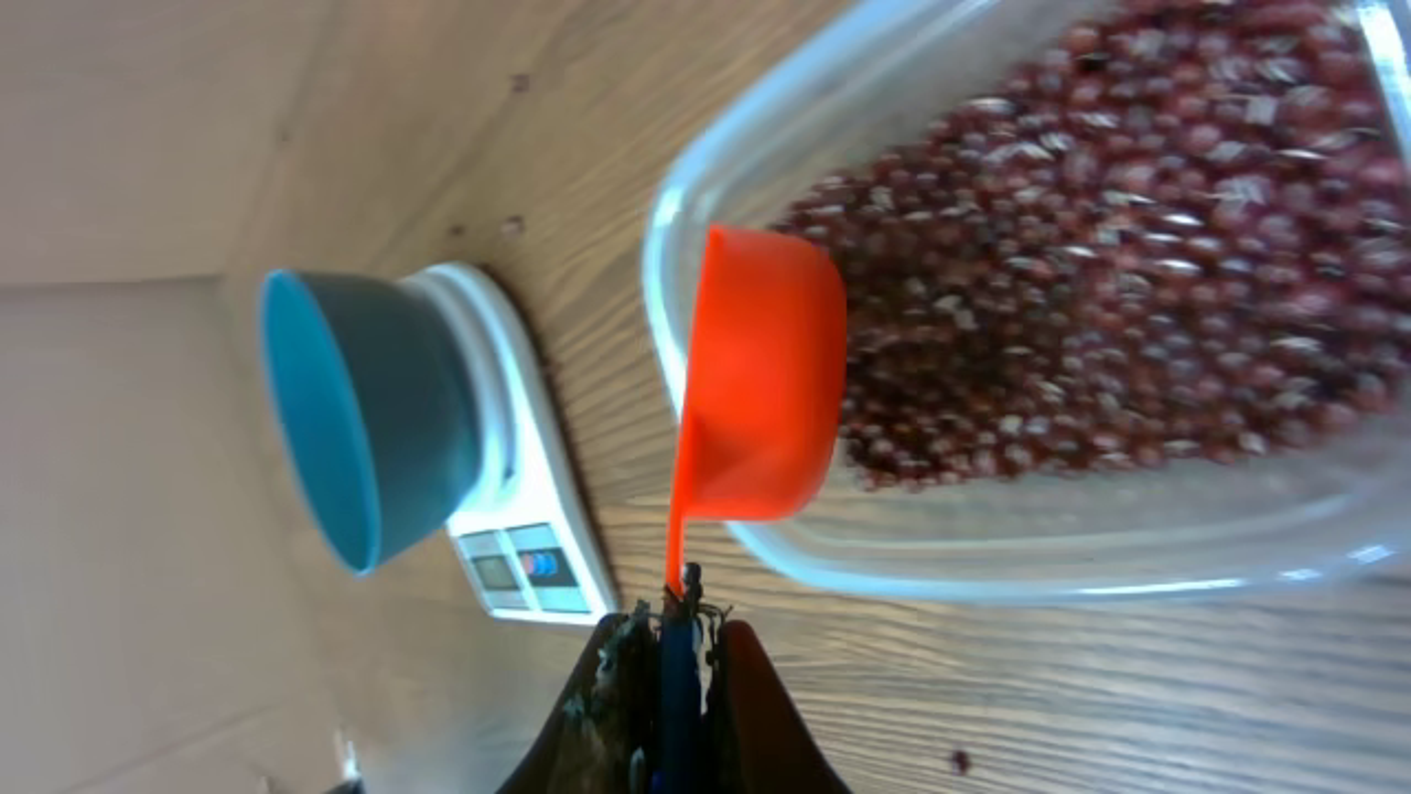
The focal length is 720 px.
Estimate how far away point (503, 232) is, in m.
0.392
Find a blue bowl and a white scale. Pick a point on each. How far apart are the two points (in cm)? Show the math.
Blue bowl: at (369, 393), depth: about 31.9 cm
White scale: at (521, 530), depth: about 40.8 cm
Offset in the image plane: about 9.0 cm
Depth offset = 40.8 - 31.9 = 8.9 cm
Straight-line distance = sqrt(offset in the image plane^2 + depth offset^2) = sqrt(9.0^2 + 8.9^2) = 12.7 cm
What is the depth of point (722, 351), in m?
0.129
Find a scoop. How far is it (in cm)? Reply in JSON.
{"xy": [766, 353], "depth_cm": 13.0}
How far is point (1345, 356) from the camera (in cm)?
12.0
